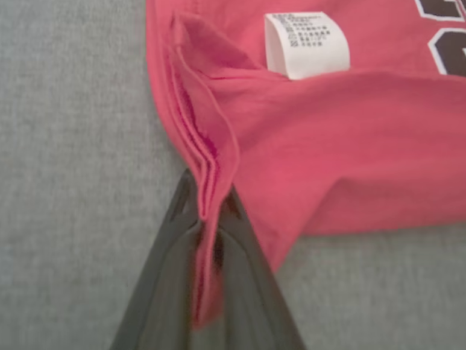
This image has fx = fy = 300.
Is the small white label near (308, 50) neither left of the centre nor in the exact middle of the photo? yes
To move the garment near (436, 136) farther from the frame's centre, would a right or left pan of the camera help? left
